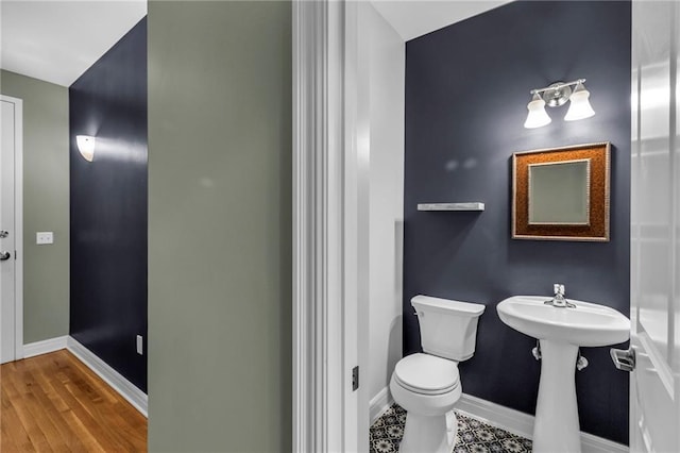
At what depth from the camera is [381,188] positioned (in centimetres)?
225

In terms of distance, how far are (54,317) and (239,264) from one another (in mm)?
3423

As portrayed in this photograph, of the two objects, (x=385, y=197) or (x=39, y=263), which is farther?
(x=39, y=263)

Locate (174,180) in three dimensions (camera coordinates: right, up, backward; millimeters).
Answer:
(-561, 157, -1169)

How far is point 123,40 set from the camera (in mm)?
2438

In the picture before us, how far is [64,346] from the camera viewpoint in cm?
330

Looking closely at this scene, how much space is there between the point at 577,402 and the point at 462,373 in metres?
0.63

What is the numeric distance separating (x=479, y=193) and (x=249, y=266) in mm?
1734

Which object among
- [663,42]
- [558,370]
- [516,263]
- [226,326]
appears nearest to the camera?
[663,42]

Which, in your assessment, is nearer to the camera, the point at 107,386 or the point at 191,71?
the point at 191,71

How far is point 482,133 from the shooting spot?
2.17 metres

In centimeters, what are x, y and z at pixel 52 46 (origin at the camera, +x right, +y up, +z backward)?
(-213, 133, -255)

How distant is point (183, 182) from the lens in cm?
113

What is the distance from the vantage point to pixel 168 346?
1201 millimetres

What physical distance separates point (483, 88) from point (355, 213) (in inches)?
72.2

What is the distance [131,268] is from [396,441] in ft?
6.70

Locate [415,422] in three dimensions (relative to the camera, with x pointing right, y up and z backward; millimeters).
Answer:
(398, -1028, -1805)

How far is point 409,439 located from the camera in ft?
5.97

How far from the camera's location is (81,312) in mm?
3100

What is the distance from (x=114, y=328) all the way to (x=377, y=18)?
2.87 meters

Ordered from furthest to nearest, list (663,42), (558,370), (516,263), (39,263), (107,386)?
(39,263)
(107,386)
(516,263)
(558,370)
(663,42)

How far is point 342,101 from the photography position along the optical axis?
76 centimetres

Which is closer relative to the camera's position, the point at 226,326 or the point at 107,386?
the point at 226,326
